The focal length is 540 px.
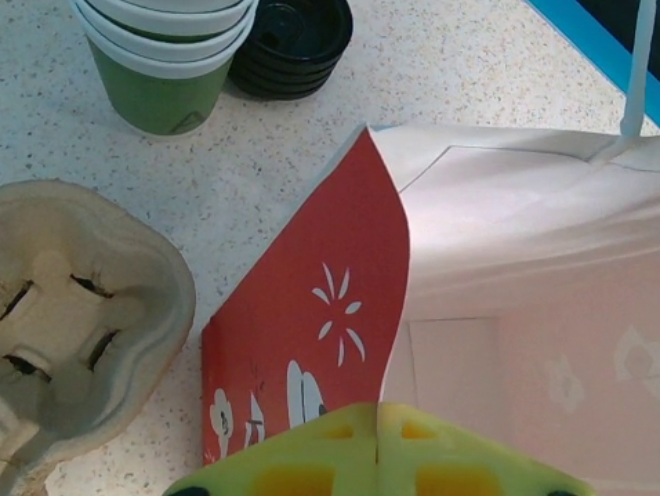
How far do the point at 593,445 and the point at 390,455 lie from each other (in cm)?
26.4

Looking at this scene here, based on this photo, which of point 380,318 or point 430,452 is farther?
point 380,318

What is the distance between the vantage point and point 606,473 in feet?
0.894

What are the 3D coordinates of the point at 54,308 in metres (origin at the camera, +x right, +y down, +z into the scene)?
(-0.131, 0.029, 0.267)

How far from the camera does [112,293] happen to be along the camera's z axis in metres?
0.276

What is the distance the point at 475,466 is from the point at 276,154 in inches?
12.87

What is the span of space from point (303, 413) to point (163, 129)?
0.791 feet

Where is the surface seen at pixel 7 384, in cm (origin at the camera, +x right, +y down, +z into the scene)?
(-13.2, 5.6, 23.1)

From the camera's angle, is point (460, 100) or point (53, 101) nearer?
point (53, 101)

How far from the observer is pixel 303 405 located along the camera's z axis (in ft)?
0.457

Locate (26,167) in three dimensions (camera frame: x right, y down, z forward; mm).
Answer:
(-178, -47, 328)

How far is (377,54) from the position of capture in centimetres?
42.4

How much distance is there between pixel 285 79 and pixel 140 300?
16.7 centimetres

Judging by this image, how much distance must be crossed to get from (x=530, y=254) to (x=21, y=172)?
29.0 centimetres

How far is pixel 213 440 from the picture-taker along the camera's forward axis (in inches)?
10.85

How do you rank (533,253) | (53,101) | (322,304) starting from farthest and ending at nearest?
(53,101) > (533,253) > (322,304)

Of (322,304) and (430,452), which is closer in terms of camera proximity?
(430,452)

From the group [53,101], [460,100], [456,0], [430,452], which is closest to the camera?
[430,452]

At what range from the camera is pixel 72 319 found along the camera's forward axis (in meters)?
0.268

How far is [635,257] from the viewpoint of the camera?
24.9 centimetres

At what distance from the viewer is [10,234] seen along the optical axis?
0.242 m

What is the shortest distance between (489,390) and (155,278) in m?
0.228

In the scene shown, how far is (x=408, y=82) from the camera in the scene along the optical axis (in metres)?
0.425
